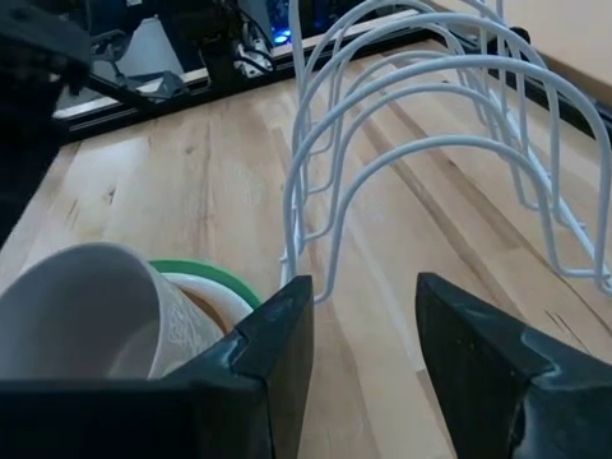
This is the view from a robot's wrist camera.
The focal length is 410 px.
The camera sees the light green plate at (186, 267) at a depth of 324 millimeters.
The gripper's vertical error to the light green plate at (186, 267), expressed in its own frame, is 85 millimeters down.
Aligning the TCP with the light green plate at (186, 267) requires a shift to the left.
